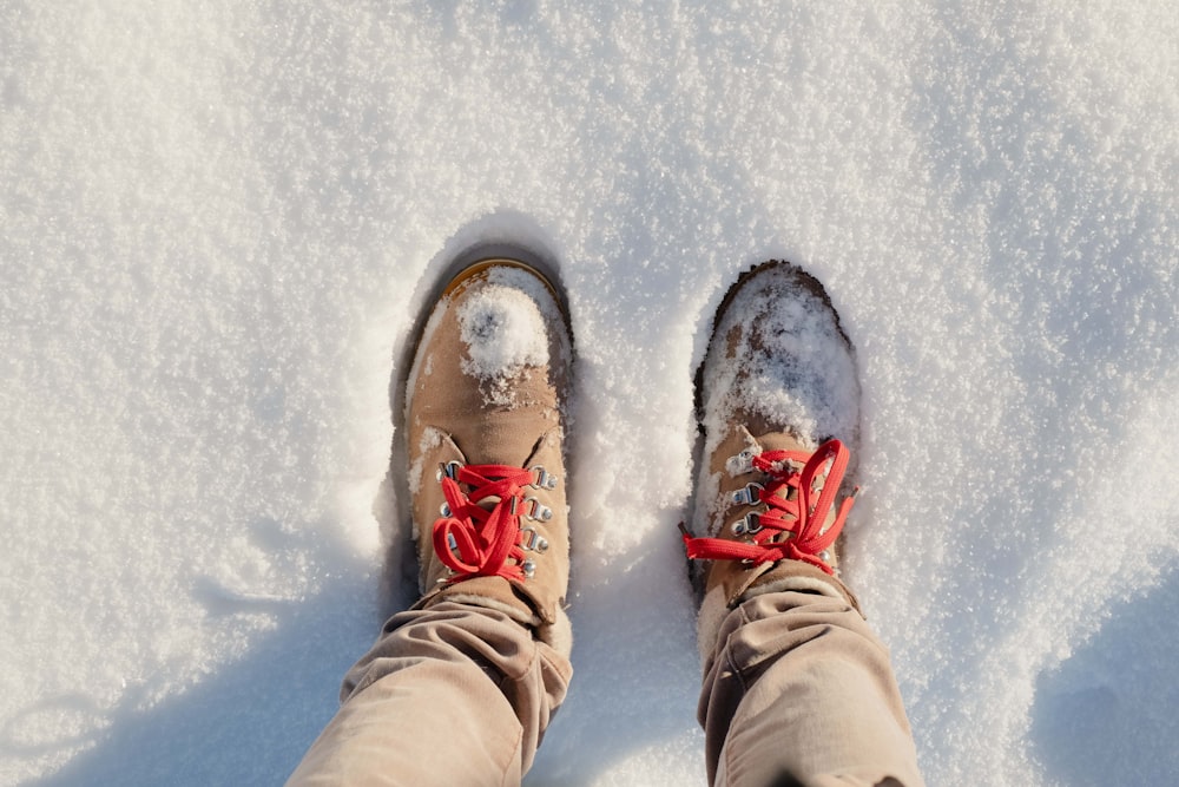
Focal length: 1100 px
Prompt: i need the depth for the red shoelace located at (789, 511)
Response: About 26.9 inches

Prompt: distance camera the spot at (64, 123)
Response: About 27.2 inches

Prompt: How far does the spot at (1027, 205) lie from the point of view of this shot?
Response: About 27.0 inches

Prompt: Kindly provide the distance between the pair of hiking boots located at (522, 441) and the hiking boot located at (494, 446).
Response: About 0.8 inches

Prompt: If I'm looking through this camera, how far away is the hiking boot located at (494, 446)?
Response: About 28.2 inches

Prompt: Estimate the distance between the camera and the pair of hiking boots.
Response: About 28.1 inches

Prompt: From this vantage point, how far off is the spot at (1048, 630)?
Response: About 27.3 inches

